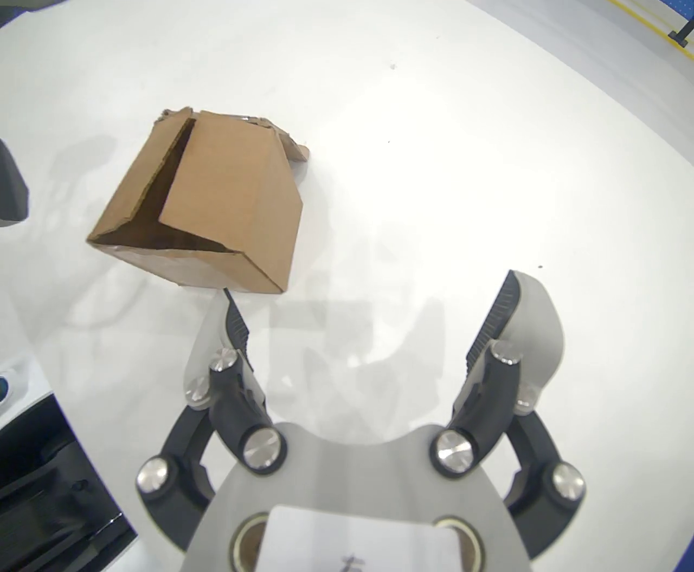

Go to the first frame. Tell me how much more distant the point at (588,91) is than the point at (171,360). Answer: 110 mm
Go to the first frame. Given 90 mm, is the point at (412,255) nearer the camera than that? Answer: nope
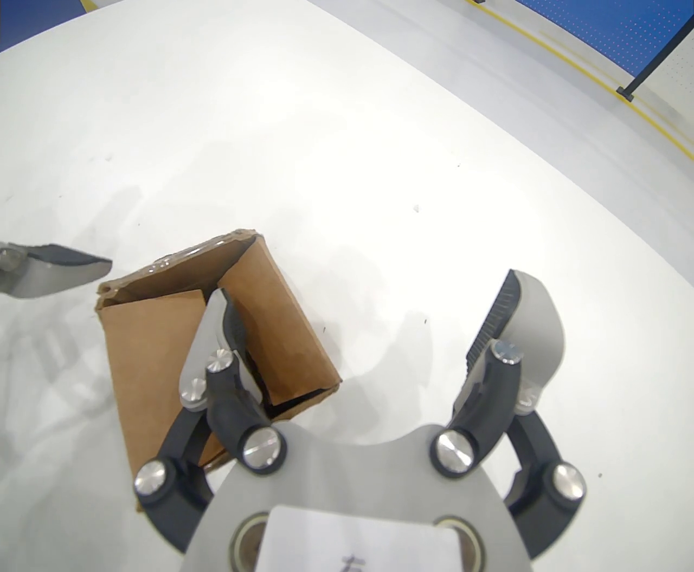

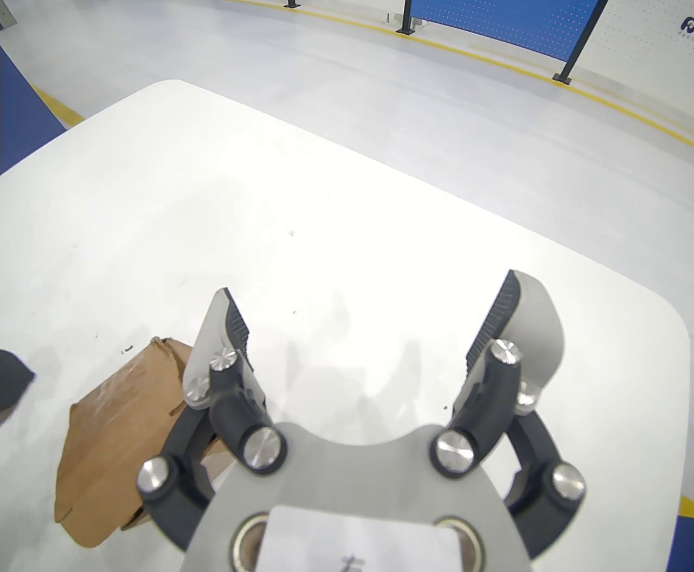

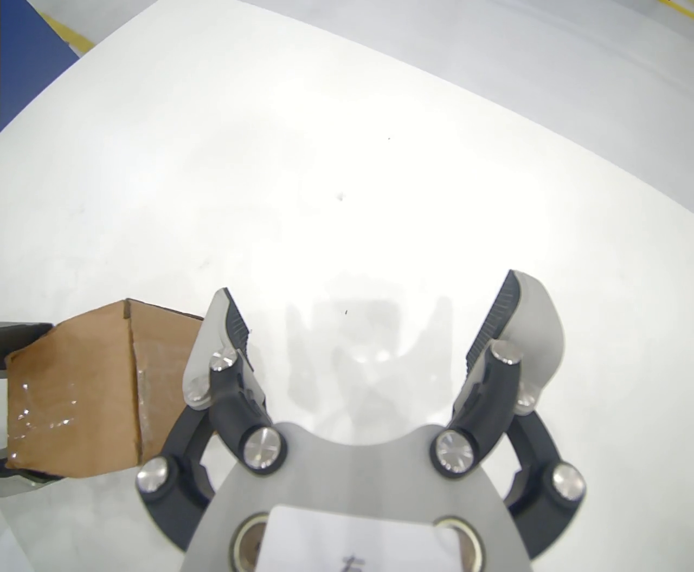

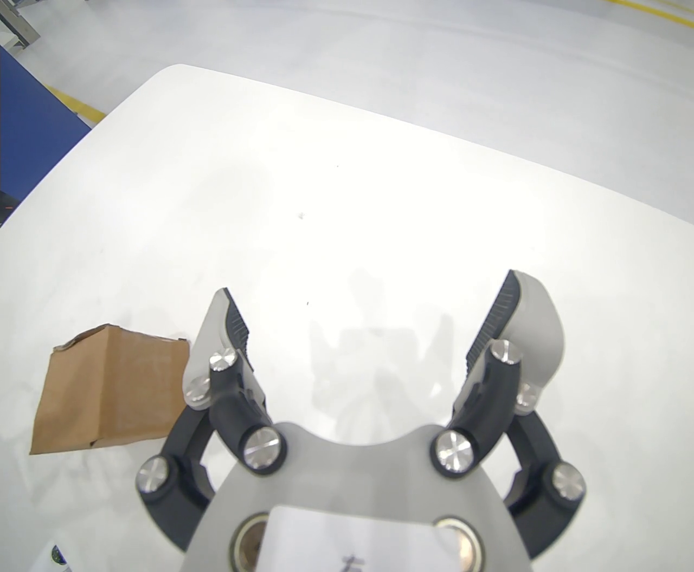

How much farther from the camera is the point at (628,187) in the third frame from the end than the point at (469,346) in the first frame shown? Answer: 1227 mm
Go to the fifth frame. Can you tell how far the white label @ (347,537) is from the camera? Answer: 45 mm
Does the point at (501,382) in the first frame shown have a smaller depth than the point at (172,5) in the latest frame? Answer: yep
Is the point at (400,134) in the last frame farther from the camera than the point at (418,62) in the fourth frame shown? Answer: nope
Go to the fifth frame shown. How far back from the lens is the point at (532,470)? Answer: 70 mm
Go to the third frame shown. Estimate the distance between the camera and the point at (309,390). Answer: 241 mm
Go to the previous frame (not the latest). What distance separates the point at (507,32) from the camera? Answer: 1275 mm
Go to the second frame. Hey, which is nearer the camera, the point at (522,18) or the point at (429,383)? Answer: the point at (429,383)
